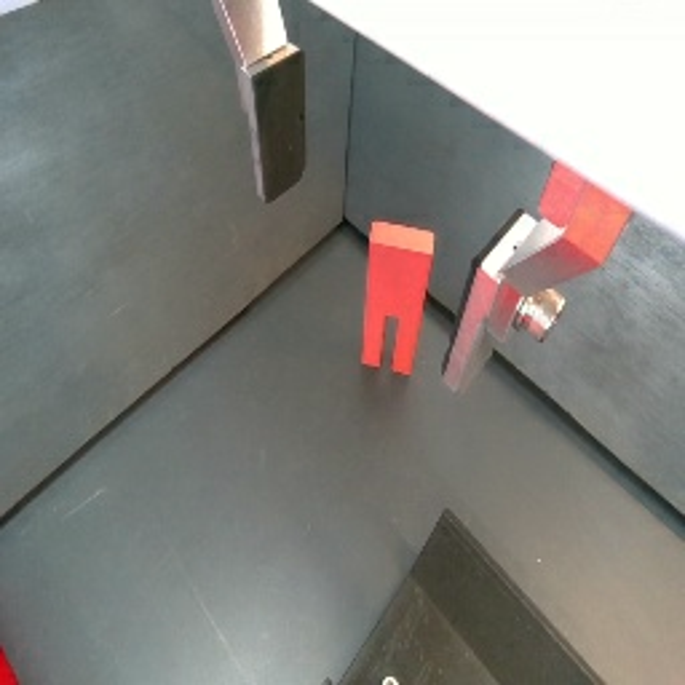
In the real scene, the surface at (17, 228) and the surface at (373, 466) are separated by 27 cm, point to point.
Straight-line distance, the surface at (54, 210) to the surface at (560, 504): 38 cm.
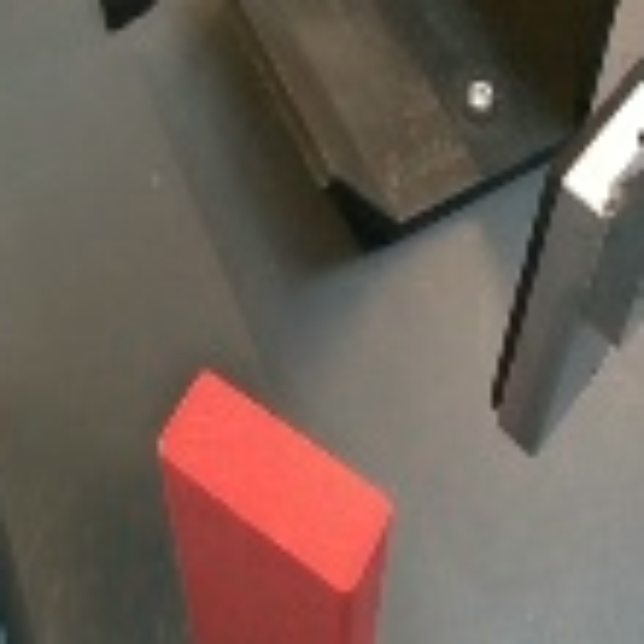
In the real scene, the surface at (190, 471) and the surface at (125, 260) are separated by 16 cm, point to point.
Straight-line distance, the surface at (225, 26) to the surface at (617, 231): 27 cm.
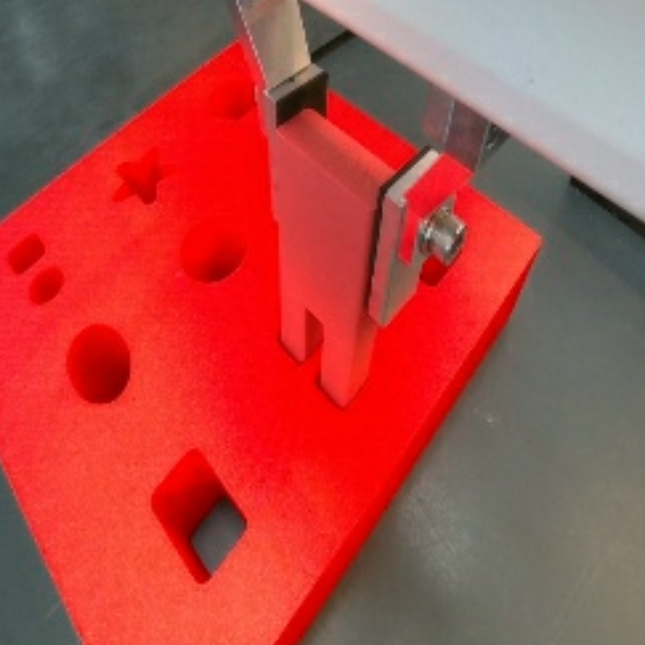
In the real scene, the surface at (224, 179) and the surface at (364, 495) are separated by 16 cm, point to point.
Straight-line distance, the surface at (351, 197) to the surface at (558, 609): 17 cm.
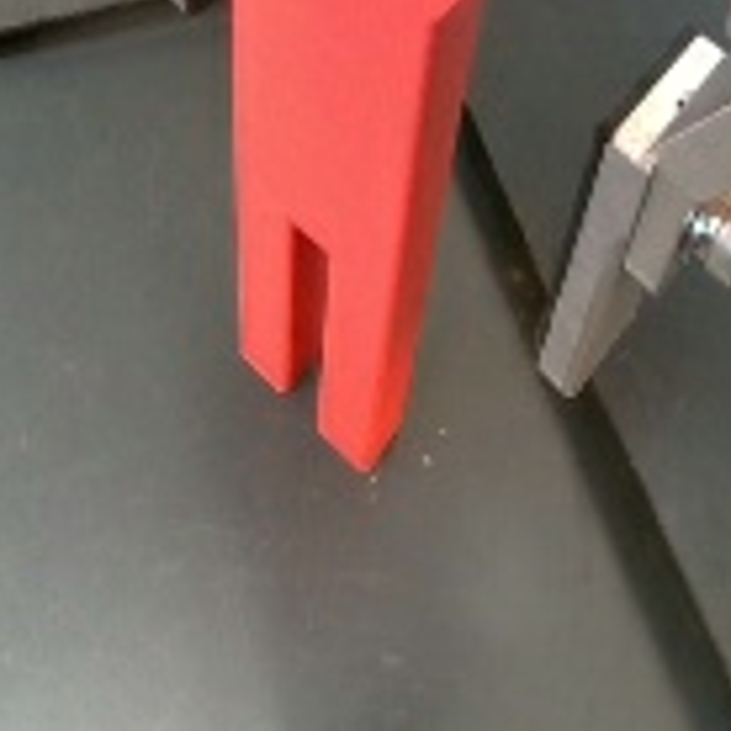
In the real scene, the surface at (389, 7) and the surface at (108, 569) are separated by 11 cm, point to point.
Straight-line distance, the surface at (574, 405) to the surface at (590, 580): 3 cm.
